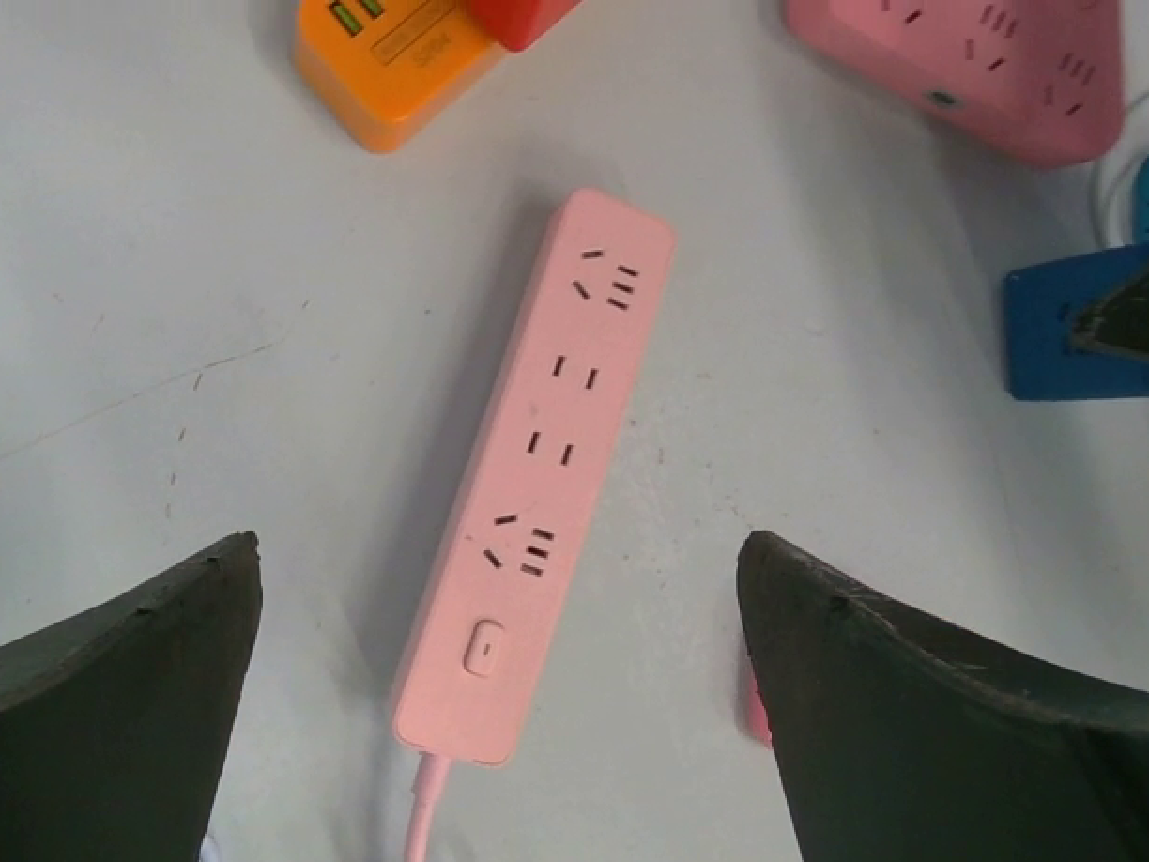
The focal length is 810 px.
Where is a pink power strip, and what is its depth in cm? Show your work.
Location: (586, 320)
Edges: (442, 755), (625, 205)
Apparent size = sqrt((625 - 442)**2 + (755 - 205)**2) = 580 px
Actual size ~ 20.0 cm
Distance from the camera = focal length * actual size / apparent size = 810 * 20.0 / 580 = 27.9 cm
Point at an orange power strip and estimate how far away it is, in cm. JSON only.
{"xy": [393, 55], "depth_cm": 26.4}
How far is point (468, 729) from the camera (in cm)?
26.9
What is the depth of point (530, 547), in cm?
27.6
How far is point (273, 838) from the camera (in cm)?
29.1
